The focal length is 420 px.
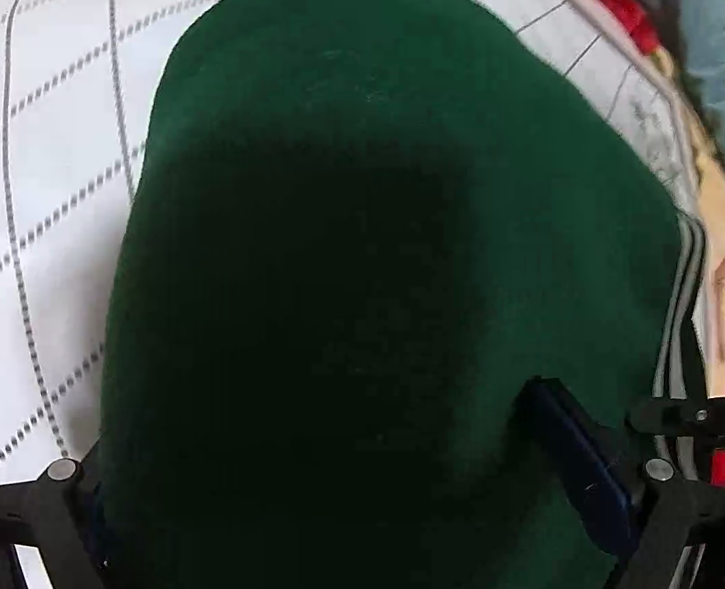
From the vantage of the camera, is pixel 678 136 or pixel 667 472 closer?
pixel 667 472

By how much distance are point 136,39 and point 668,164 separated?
1.671 feet

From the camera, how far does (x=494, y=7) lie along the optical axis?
25.8 centimetres

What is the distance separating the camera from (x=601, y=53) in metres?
0.335

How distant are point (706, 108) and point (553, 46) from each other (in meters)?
0.421

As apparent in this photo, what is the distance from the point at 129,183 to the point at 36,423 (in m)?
0.098

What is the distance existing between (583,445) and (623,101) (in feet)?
1.335

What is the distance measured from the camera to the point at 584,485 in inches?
2.91

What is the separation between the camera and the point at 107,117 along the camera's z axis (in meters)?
0.133

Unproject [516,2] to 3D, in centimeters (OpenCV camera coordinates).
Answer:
(13.4, -24.6, 27.5)

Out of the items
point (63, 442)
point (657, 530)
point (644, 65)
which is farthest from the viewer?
point (644, 65)

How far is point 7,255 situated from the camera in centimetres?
11.0

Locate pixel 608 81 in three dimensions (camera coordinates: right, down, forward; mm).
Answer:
(249, -207, 325)

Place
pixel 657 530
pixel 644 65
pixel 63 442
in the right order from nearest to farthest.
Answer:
pixel 657 530 → pixel 63 442 → pixel 644 65

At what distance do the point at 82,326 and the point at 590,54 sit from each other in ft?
1.487

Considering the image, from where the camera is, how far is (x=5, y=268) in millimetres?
110

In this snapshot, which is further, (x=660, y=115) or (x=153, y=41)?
(x=660, y=115)

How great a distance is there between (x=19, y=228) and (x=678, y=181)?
56.8 centimetres

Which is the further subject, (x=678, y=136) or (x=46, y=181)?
(x=678, y=136)

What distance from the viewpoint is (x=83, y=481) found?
0.066 meters

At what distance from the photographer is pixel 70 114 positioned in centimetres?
12.5

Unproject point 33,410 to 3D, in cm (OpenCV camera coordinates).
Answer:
(-11.6, 4.5, 11.1)

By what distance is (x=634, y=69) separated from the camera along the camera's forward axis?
37.5 centimetres
